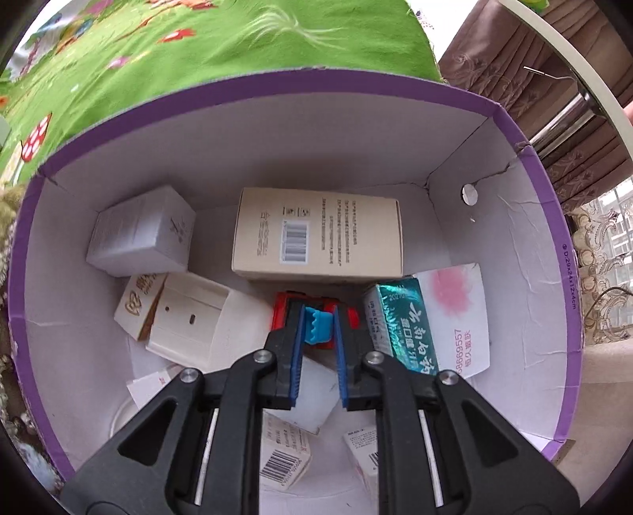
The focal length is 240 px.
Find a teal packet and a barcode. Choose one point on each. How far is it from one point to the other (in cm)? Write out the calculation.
Teal packet: pixel (394, 306), depth: about 13.1 cm
Barcode: pixel (295, 231), depth: about 13.2 cm
Offset in the image plane: about 7.0 cm
Depth offset = 13.2 - 13.1 = 0.1 cm
Distance = sqrt(offset in the image plane^2 + depth offset^2) = sqrt(7.0^2 + 0.1^2) = 7.0 cm
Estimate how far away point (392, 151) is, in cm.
16.5
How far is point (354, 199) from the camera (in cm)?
13.9
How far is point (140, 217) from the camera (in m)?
0.122
